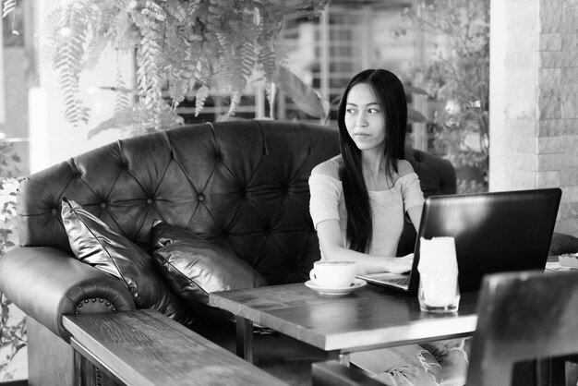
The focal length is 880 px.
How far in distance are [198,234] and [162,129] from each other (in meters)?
0.45

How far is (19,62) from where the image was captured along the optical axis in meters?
3.05

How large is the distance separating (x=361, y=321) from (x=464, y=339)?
2.05ft

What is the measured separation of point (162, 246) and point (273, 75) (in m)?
0.98

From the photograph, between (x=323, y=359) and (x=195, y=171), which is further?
(x=195, y=171)

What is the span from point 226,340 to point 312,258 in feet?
2.13

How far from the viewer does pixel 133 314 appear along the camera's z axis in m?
2.13

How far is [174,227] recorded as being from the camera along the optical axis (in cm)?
268

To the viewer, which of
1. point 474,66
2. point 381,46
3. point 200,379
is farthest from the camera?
point 381,46

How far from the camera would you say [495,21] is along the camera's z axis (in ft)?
11.2

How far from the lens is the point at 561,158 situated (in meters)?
3.24

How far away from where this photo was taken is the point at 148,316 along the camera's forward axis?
2.12m

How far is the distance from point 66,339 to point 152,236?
0.67 metres

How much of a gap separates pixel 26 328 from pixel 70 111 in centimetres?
74

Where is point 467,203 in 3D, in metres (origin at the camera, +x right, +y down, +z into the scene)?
(0.33, 0.02, 1.63)

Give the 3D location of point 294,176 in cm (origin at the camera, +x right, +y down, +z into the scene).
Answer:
(2, -5, 297)

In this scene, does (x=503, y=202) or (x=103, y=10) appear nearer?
(x=503, y=202)

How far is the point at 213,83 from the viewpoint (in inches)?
125

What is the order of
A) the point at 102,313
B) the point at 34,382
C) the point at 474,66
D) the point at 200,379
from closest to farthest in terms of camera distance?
the point at 200,379 → the point at 102,313 → the point at 34,382 → the point at 474,66

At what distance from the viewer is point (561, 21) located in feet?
10.4

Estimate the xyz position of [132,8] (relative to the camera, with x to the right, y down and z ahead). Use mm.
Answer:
(-518, -610, 2918)

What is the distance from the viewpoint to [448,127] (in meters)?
4.10

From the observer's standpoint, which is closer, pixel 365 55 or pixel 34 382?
pixel 34 382
